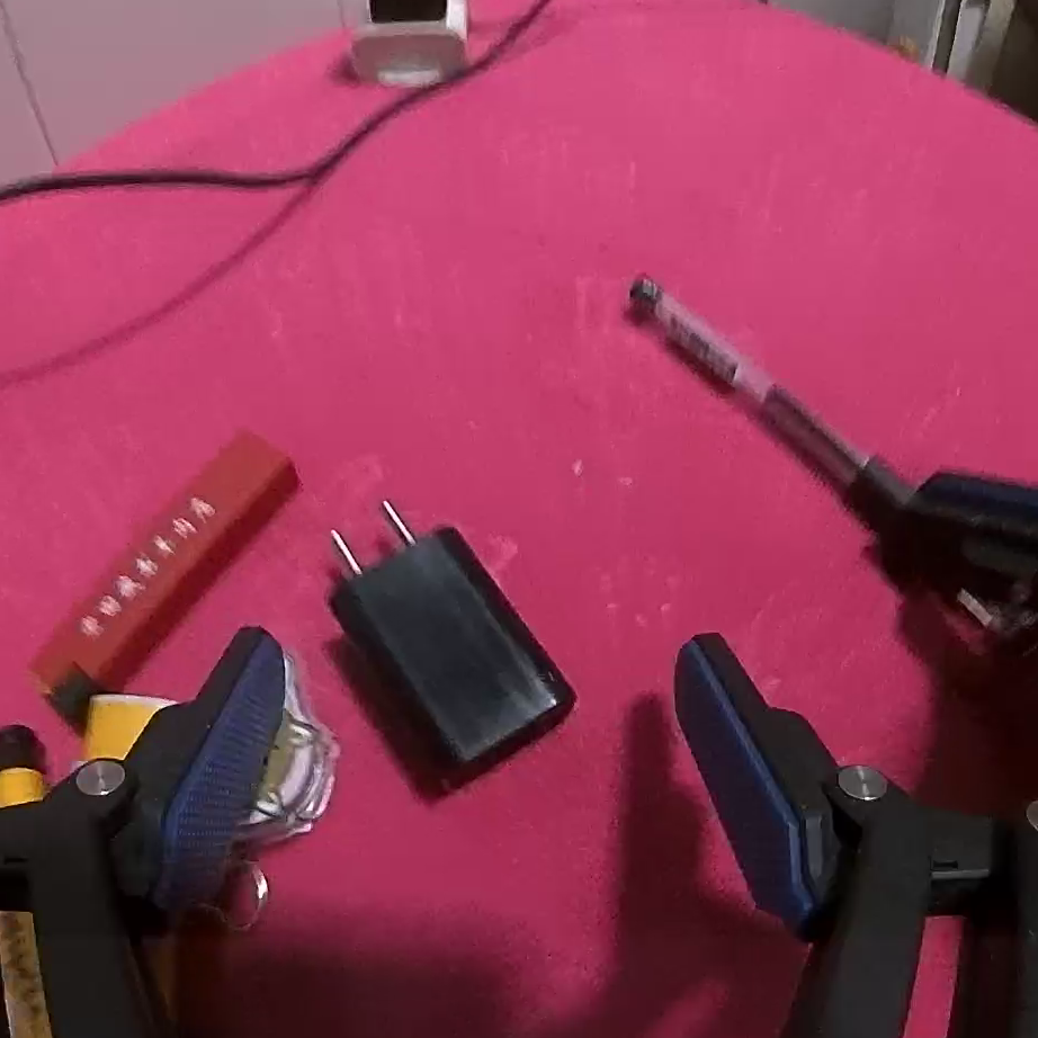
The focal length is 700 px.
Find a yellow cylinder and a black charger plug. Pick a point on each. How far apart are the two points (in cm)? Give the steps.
Yellow cylinder: pixel (18, 776), depth ≈ 10.9 cm
Black charger plug: pixel (446, 641), depth ≈ 12.2 cm
Offset in the image plane ≈ 9.2 cm
Depth offset = 12.2 - 10.9 = 1.3 cm
Straight-line distance = √(offset in the image plane² + depth offset²) = √(9.2² + 1.3²) = 9.3 cm
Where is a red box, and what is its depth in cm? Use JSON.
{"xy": [170, 573], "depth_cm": 14.1}
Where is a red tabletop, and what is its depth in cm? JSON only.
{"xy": [710, 190], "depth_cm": 23.8}
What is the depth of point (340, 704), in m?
0.136
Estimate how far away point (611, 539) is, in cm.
15.6
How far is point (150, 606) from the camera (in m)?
0.136
